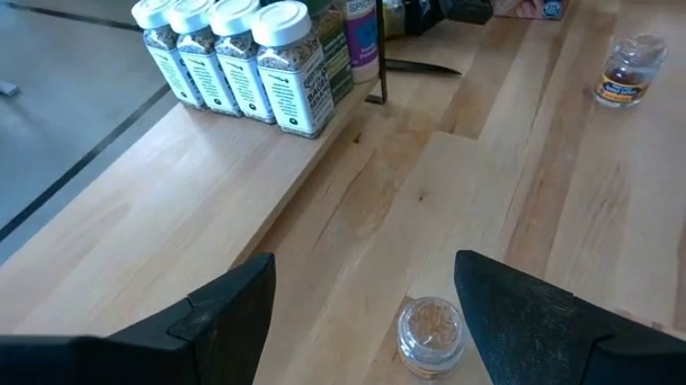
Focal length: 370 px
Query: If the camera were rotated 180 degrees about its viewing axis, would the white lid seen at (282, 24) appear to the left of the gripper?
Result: no
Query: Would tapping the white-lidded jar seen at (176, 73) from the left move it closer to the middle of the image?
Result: yes
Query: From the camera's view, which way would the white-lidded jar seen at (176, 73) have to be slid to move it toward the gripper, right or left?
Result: right
